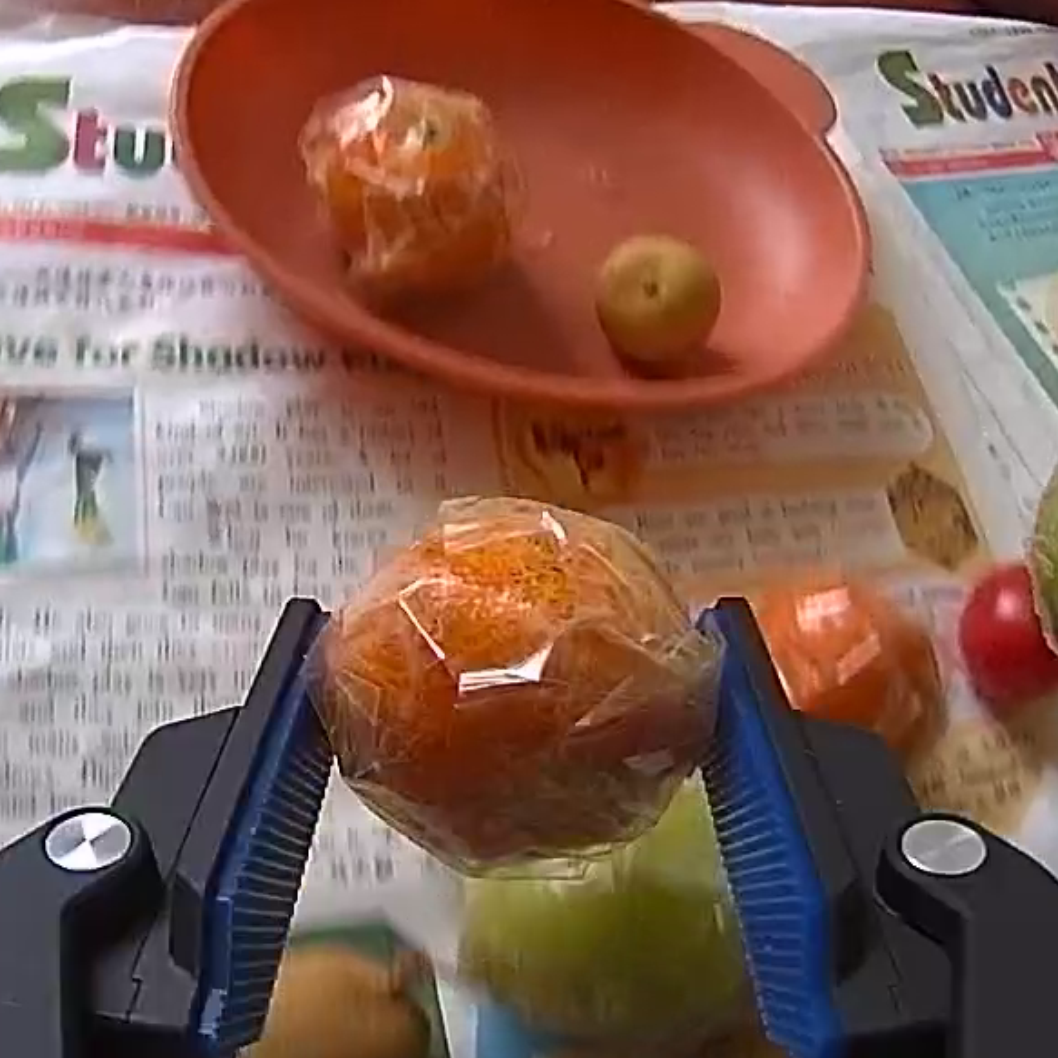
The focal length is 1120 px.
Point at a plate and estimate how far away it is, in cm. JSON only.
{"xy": [766, 155], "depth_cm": 27.2}
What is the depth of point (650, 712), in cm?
10.1
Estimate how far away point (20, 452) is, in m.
0.188
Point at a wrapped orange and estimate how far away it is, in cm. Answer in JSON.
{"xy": [516, 703], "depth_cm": 9.8}
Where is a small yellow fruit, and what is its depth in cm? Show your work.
Pixel: (657, 300)
Endpoints: (596, 306), (721, 306)
Apparent span = 721 - 596 = 125 px
Actual span: about 2.6 cm
Distance from the camera = focal length * actual span / apparent span = 1120 * 2.6 / 125 = 23.3 cm
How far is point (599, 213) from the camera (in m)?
0.264
